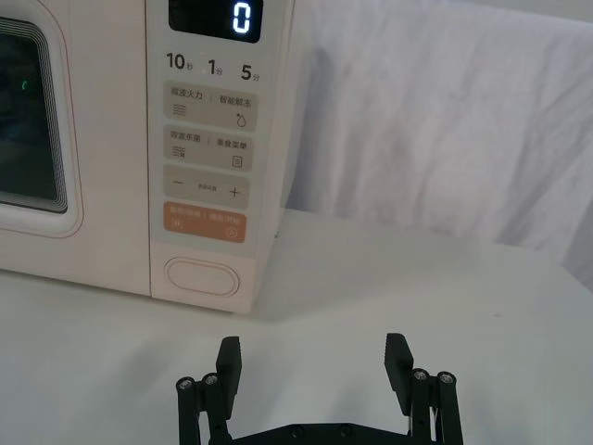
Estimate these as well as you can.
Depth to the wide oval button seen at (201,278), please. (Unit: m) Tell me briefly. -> Roughly 0.274 m.
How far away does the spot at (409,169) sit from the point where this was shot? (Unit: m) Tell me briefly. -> Depth: 0.570 m.
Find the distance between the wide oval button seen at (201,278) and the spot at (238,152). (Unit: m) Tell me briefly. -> ~0.102 m
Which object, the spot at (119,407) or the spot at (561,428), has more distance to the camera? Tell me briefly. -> The spot at (561,428) is the more distant one.
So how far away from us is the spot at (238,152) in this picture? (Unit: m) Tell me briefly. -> Roughly 0.231 m.
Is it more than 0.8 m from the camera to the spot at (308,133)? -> no
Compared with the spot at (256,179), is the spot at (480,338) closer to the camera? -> no
